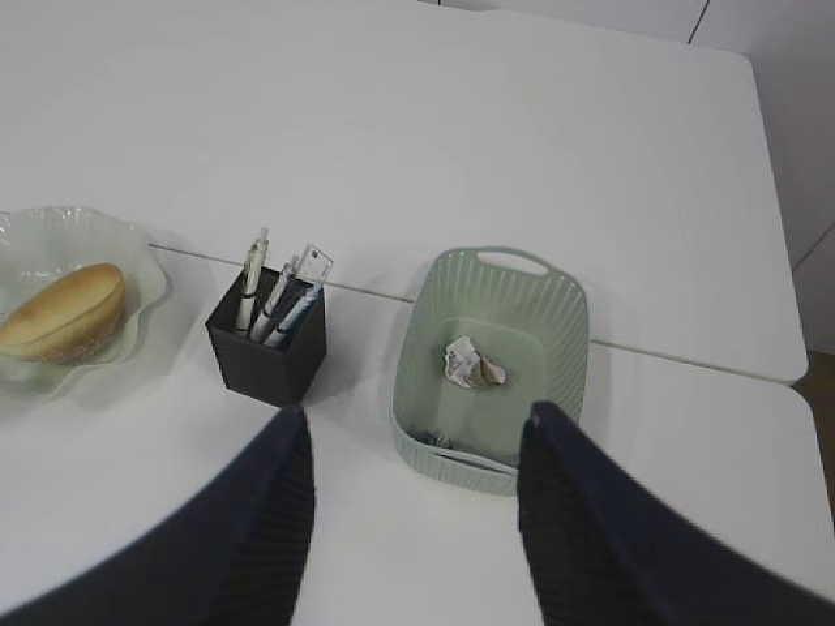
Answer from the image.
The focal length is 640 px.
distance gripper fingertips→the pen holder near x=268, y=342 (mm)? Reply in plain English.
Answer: Close to 446 mm.
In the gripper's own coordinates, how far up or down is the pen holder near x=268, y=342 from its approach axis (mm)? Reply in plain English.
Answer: The gripper should go 196 mm down.
